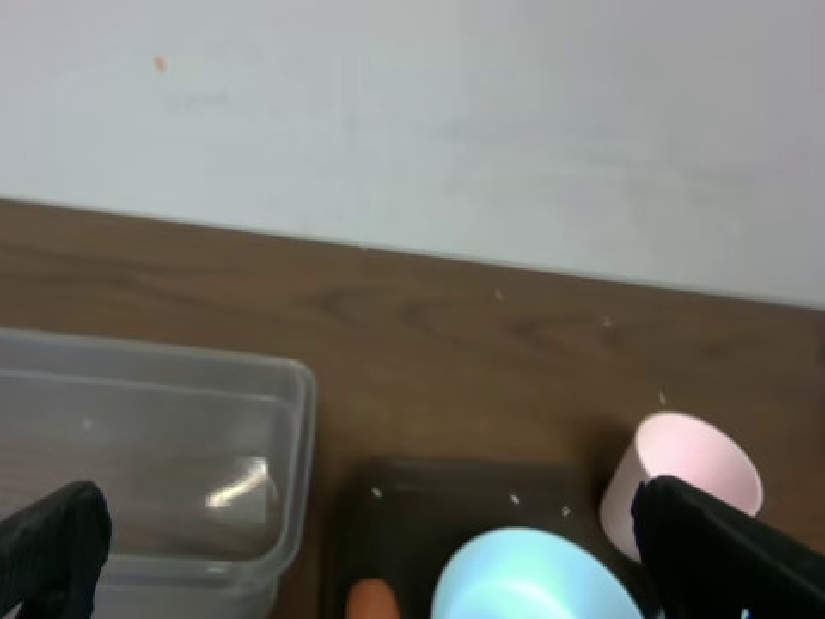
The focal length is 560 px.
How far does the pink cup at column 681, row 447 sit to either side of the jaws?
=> 0.203 meters right
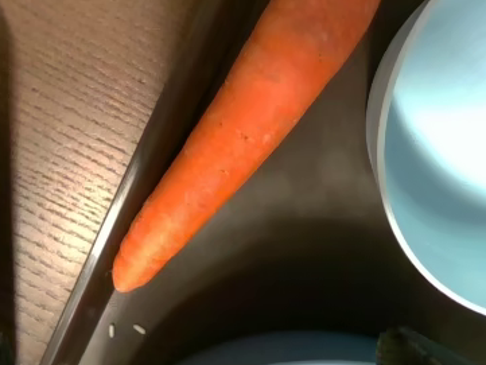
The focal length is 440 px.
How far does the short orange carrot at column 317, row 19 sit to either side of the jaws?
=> 0.036 meters right
